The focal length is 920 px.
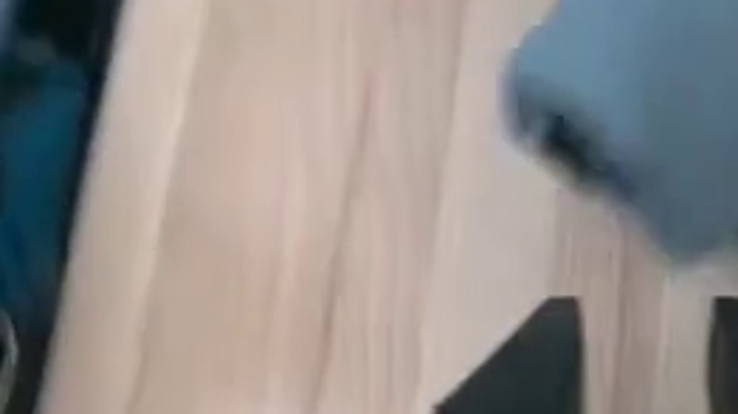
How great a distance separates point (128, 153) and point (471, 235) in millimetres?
137

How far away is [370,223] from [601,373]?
2.47 inches

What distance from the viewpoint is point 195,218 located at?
23.0 centimetres

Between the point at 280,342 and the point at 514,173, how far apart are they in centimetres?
6.6

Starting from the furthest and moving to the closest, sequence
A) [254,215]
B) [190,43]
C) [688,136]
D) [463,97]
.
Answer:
[190,43] > [254,215] > [463,97] > [688,136]

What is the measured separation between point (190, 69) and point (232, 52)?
1.9cm

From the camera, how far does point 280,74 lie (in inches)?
8.54

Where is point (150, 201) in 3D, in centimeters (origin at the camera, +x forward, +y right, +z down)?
(25.0, -5.4, -0.2)

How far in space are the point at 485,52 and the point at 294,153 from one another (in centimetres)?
5.6

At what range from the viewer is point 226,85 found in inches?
9.20

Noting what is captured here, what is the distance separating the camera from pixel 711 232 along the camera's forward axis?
0.291 ft

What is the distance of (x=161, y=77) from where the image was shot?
0.263m

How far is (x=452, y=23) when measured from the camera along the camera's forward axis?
17.4 cm

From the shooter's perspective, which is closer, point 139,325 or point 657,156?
point 657,156

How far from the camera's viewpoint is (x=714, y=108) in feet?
0.270

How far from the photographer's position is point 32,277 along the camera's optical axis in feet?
0.883

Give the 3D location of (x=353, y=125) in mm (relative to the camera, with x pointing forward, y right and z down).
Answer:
(191, -2, -17)

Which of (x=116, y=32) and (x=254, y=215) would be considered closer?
(x=254, y=215)

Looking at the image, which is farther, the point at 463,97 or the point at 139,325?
the point at 139,325

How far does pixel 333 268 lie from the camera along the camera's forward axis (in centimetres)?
18.5

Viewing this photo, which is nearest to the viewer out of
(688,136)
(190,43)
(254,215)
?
(688,136)

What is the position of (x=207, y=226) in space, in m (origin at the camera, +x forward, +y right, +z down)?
(0.225, -0.036, 0.004)
